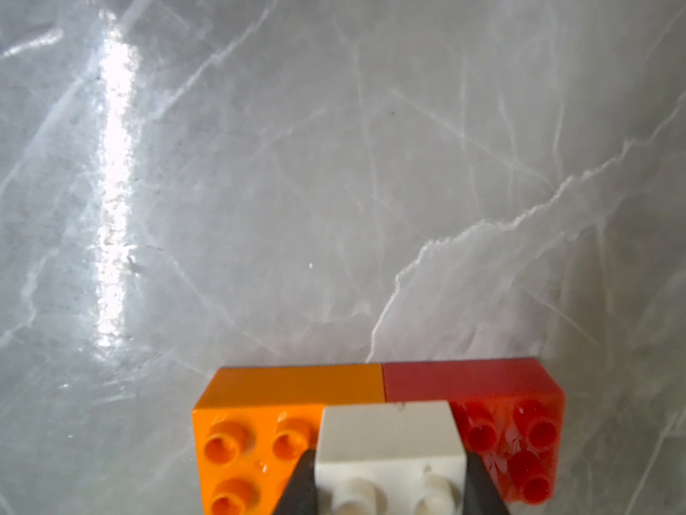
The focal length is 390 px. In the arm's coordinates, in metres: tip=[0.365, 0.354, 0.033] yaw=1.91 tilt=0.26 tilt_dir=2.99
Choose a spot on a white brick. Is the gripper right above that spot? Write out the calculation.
White brick: at (391, 430)
Going straight down, the gripper lands at: (394, 473)
Offset right in the image ≈ -0.001 m
Offset up in the image ≈ 0.013 m
Image right, in the arm's axes = (cos(yaw), sin(yaw)) = (cos(1.91), sin(1.91)) = (-0.333, 0.943)
Image up, in the arm's axes = (-sin(yaw), cos(yaw)) = (-0.943, -0.333)
Move = offset right × image right + offset up × image up = -0.001 × (-0.333, 0.943) + 0.013 × (-0.943, -0.333) = (-0.012, -0.005) m
Goal = tip + move = (0.365, 0.354) + (-0.012, -0.005) = (0.353, 0.349) m
Length of the move = √((-0.012)² + (-0.005)²) = 0.013 m
Lined up (within 0.02 m)? 0.013 < 0.02, so yes
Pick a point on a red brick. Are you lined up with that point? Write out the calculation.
Red brick: at (514, 435)
Going straight down, the gripper lands at: (394, 473)
Offset right in the image ≈ 0.033 m
Offset up in the image ≈ 0.003 m
Image right, in the arm's axes = (cos(yaw), sin(yaw)) = (cos(1.91), sin(1.91)) = (-0.333, 0.943)
Image up, in the arm's axes = (-sin(yaw), cos(yaw)) = (-0.943, -0.333)
Move = offset right × image right + offset up × image up = 0.033 × (-0.333, 0.943) + 0.003 × (-0.943, -0.333) = (-0.014, 0.030) m
Goal = tip + move = (0.365, 0.354) + (-0.014, 0.030) = (0.351, 0.384) m
Length of the move = √((-0.014)² + 0.030²) = 0.033 m
Lined up (within 0.02 m)? 0.033 ≥ 0.02, so no
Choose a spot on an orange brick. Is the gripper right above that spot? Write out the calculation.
Orange brick: at (256, 447)
Going straight down, the gripper lands at: (394, 473)
Offset right in the image ≈ -0.035 m
Offset up in the image ≈ 0.004 m
Image right, in the arm's axes = (cos(yaw), sin(yaw)) = (cos(1.91), sin(1.91)) = (-0.333, 0.943)
Image up, in the arm's axes = (-sin(yaw), cos(yaw)) = (-0.943, -0.333)
Move = offset right × image right + offset up × image up = -0.035 × (-0.333, 0.943) + 0.004 × (-0.943, -0.333) = (0.008, -0.034) m
Goal = tip + move = (0.365, 0.354) + (0.008, -0.034) = (0.373, 0.320) m
Length of the move = √(0.008² + (-0.034)²) = 0.035 m
Lined up (within 0.02 m)? 0.035 ≥ 0.02, so no
